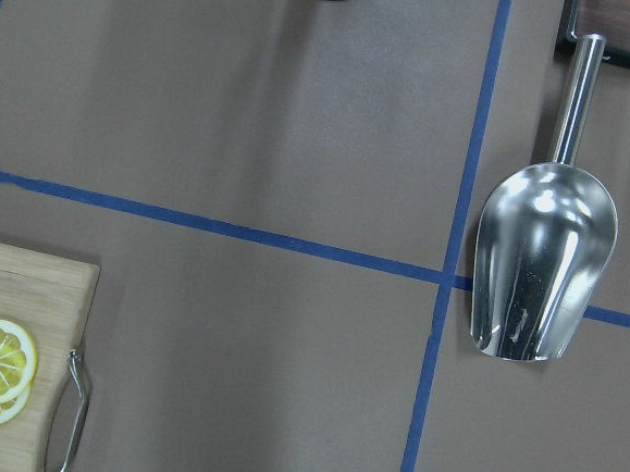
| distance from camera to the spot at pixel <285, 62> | 15.9 inches |
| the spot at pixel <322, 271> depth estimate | 15.3 inches |
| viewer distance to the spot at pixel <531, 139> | 15.8 inches |
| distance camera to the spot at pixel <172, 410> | 14.9 inches |
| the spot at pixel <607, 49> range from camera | 15.5 inches |
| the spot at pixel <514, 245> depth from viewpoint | 14.0 inches |
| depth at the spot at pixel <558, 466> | 14.8 inches |
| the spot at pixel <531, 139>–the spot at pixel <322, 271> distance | 7.8 inches |
